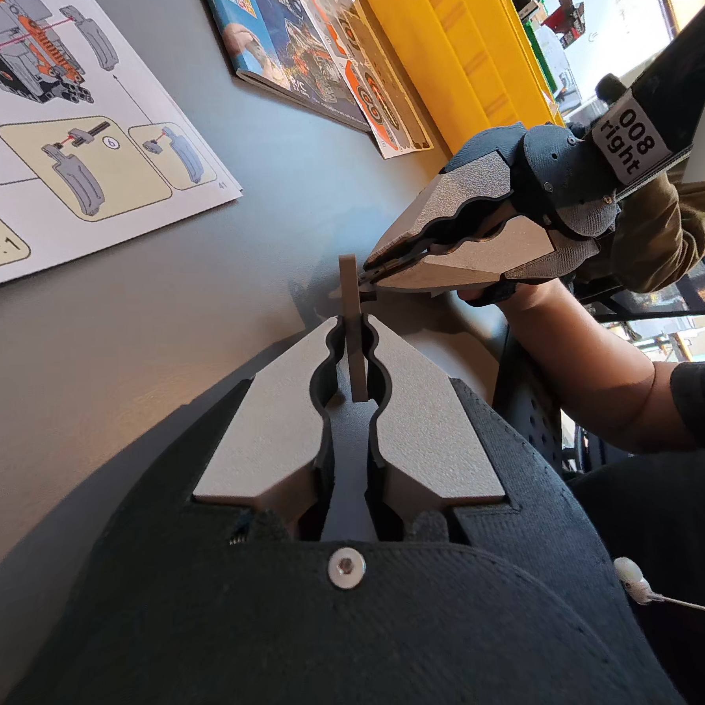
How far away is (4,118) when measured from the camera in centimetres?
9.6

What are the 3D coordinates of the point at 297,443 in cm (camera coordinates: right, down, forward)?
(-1.3, 2.2, 7.6)

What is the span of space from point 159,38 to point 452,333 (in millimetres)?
245

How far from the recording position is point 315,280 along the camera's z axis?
170 millimetres

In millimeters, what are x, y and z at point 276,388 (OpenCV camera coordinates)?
(-22, 10, 93)

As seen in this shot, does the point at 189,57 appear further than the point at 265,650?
Yes

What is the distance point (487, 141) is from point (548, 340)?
196 mm

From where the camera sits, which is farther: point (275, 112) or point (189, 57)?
point (275, 112)

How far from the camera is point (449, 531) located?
0.062 m

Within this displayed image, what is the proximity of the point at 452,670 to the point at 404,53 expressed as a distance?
492 mm

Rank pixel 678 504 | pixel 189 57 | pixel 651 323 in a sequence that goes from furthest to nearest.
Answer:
pixel 651 323, pixel 678 504, pixel 189 57

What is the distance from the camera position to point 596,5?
241.6 cm

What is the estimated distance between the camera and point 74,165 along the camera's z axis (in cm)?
10.6

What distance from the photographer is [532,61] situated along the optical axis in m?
0.441

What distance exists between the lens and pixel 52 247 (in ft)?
0.313

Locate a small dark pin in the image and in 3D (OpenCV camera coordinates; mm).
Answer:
(368, 294), at (8, -28, 151)

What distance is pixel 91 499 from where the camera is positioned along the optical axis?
0.291 ft

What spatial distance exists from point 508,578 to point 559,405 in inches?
13.75

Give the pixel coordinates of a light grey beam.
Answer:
[353,337]
